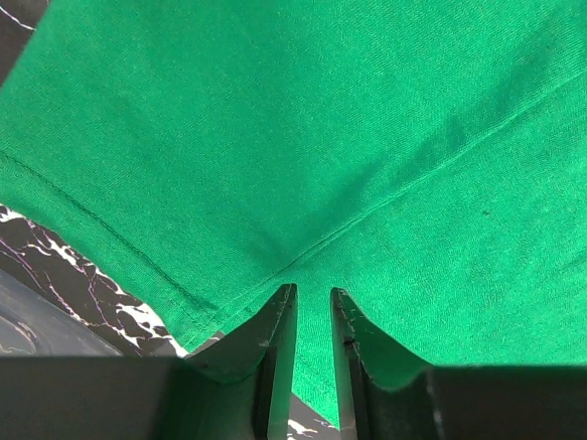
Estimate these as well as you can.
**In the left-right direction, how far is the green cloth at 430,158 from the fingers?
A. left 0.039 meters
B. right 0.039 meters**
B

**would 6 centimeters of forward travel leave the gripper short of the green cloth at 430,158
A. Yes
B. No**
B

